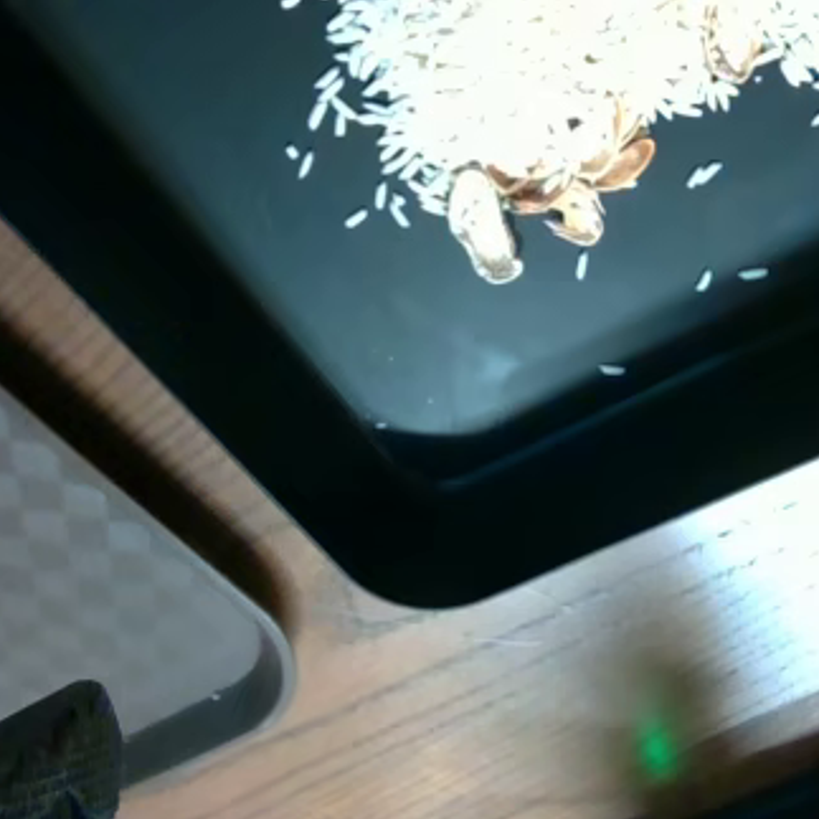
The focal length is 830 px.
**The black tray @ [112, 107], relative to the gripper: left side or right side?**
Left.

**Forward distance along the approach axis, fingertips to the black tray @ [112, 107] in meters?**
0.121 metres.

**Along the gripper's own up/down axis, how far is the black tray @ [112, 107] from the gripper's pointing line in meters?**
0.065 metres up.

